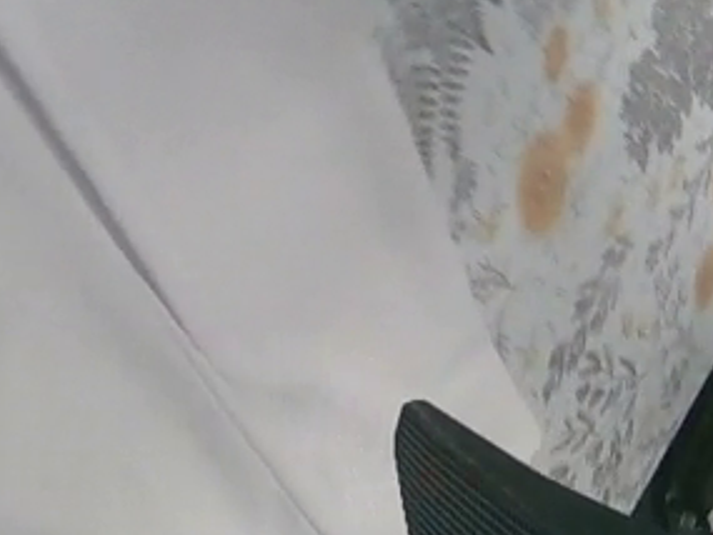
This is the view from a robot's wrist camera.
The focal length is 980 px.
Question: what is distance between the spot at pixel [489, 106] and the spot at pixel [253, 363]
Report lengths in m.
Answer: About 0.154 metres.

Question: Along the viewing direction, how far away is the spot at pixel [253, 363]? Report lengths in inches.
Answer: It's roughly 12.3 inches from the lens.

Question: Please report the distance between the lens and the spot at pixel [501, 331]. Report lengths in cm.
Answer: I'd say 43.4 centimetres.

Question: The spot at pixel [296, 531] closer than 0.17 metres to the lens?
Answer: No.

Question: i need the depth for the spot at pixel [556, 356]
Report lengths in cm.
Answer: About 48.0 centimetres from the camera.

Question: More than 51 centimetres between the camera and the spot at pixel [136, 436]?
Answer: No.

